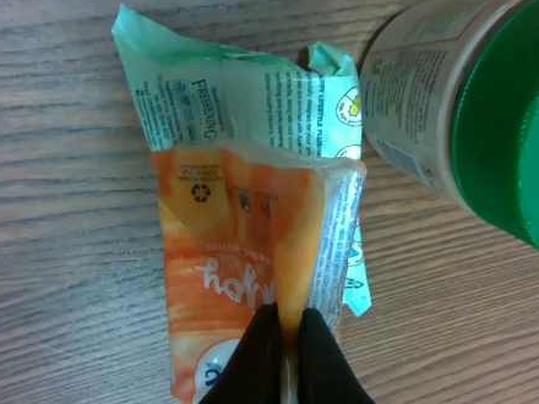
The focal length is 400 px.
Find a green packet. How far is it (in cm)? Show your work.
Location: (217, 91)
Endpoints: (127, 77), (358, 86)
Span in pixels = sqrt((358 - 127)^2 + (86 - 77)^2) = 231 px
Real span: about 6.8 cm
Depth = focal length * real span / span in pixels = 400 * 6.8 / 231 = 11.8 cm
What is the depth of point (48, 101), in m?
0.128
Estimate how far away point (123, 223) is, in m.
0.148
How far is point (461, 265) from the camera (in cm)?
20.3
